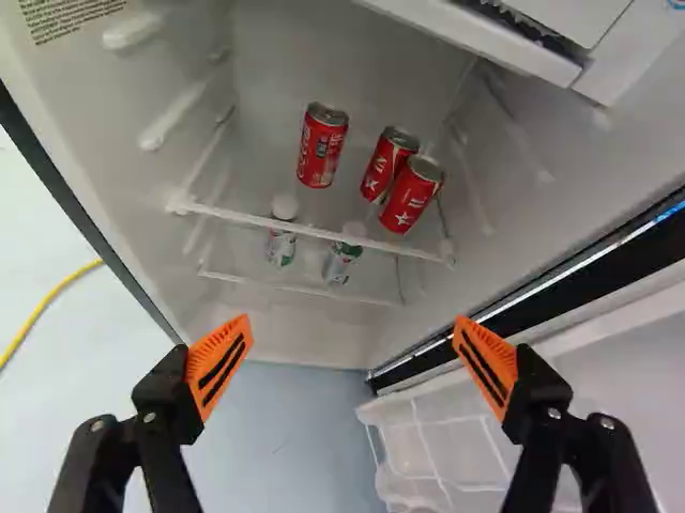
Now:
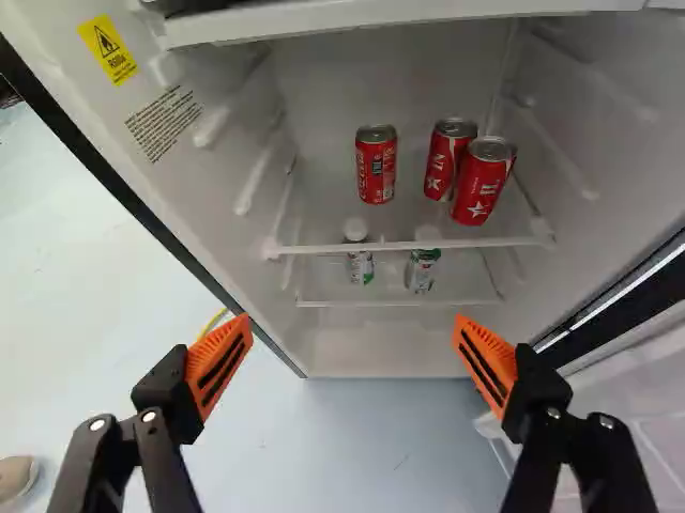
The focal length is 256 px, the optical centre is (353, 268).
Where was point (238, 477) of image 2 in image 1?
hidden
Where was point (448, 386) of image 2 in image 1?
[339, 376]
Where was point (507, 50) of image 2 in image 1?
[459, 86]
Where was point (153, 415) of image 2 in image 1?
on the gripper
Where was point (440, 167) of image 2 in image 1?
[380, 170]
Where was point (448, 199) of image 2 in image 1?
[380, 202]
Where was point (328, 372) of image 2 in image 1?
hidden
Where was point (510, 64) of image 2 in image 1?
[457, 99]
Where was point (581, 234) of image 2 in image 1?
[475, 261]
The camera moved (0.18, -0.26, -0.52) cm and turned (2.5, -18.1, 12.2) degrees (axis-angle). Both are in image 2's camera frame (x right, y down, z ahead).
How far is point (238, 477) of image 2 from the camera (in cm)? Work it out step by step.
In image 1: hidden, so can't triangulate
Depth by eye ≈ 52.1 cm
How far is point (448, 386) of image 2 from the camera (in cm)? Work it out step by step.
In image 1: (339, 376)
Lens distortion: small
Without the rotation = (339, 376) rotated by (-2.5, 18.1, -12.2) degrees = (448, 387)
Disparity in y = 387 - 386 = 1 px, too small to triangulate
Depth by eye ≈ 60.1 cm
